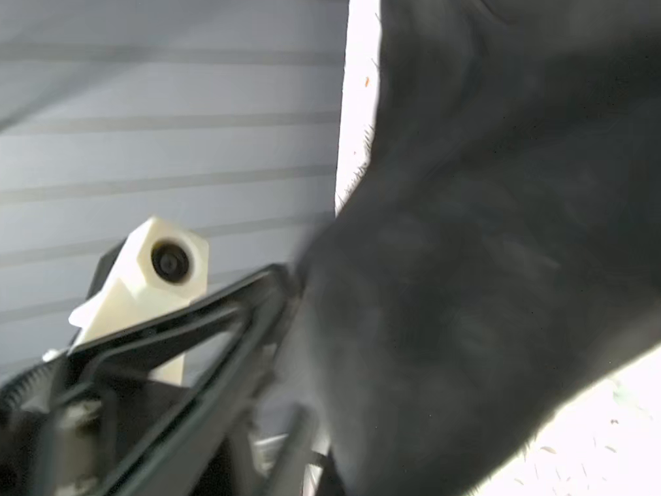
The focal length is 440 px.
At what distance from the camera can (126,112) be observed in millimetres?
385

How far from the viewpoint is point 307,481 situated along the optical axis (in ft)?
0.445

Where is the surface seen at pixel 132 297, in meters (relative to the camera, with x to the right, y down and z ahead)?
(-0.081, 0.017, 0.197)

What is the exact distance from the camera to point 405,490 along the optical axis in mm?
76

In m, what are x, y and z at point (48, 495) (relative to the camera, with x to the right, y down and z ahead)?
(-0.070, 0.057, 0.129)

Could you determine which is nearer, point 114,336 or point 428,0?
point 114,336

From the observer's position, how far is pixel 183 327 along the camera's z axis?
0.487 ft

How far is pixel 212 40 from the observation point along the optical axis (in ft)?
1.228

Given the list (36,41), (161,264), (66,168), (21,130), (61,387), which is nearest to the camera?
(61,387)

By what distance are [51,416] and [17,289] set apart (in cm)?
35.8

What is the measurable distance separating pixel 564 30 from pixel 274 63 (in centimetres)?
30.7

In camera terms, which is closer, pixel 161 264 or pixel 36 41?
pixel 161 264

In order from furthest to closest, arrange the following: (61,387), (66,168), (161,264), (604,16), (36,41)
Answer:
1. (66,168)
2. (36,41)
3. (161,264)
4. (61,387)
5. (604,16)

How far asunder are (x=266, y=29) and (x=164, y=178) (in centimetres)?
16.0

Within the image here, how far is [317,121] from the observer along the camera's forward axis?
44.4cm

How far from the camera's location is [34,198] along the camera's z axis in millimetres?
401

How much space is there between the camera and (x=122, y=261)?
203 millimetres

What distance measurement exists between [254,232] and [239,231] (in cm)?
1.6

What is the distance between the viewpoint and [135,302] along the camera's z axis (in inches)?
7.75

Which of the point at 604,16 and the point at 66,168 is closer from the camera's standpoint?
the point at 604,16

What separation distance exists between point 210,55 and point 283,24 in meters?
0.069

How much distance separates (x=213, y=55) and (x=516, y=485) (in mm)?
369

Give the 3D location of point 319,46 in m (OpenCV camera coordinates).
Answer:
(-0.010, -0.181, 0.405)
